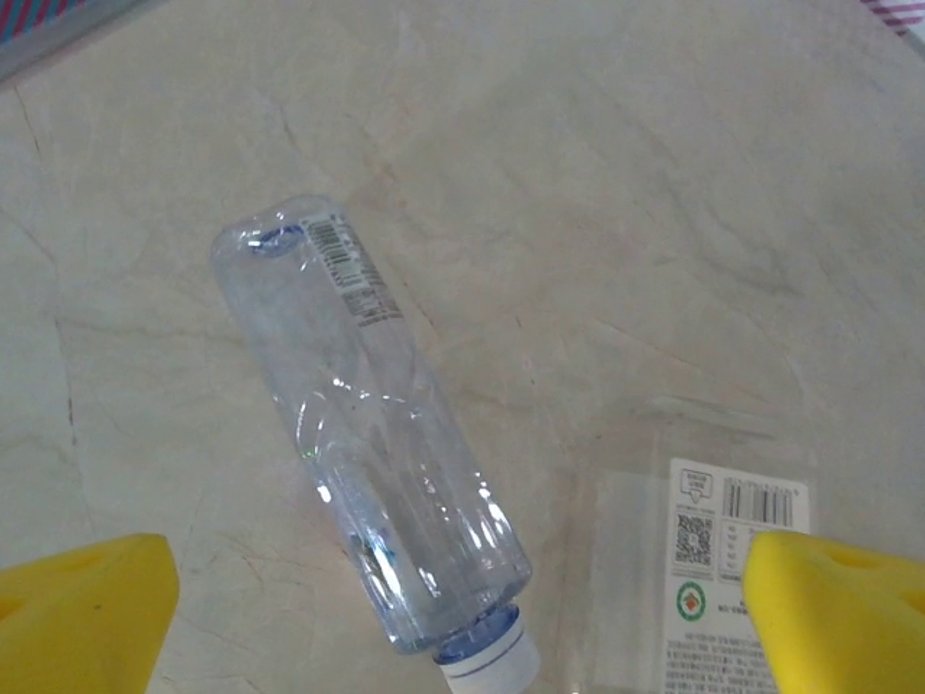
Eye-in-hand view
Q: What about the white label at [354, 275], within 70mm of the jaw tips?
A: No
Q: How far forward until the jaws are level with the blue-labelled bottle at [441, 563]?
A: About 66mm
Q: Follow the gripper's pointing line: does it get within 40mm of the blue-labelled bottle?
A: No
